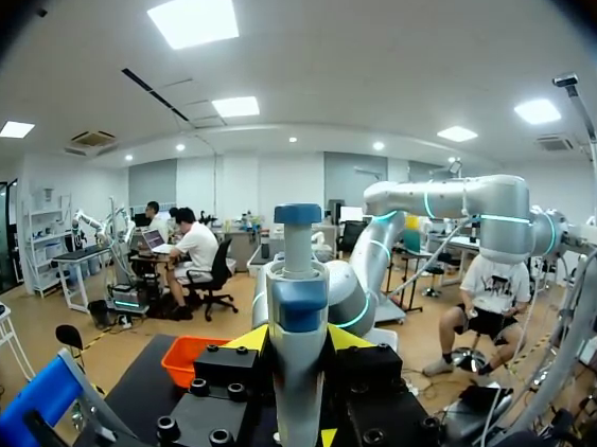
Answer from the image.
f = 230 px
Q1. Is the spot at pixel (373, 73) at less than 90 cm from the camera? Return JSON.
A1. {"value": false}

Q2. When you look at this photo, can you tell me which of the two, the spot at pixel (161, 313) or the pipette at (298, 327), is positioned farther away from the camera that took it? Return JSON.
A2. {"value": "spot at pixel (161, 313)"}

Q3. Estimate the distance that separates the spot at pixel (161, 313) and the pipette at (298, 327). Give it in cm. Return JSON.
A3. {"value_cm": 272.6}

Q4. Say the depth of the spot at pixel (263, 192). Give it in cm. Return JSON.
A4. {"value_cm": 518.3}

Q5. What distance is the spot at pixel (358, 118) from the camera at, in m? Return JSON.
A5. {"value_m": 3.267}

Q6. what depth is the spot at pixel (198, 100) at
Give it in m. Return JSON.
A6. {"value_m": 2.405}

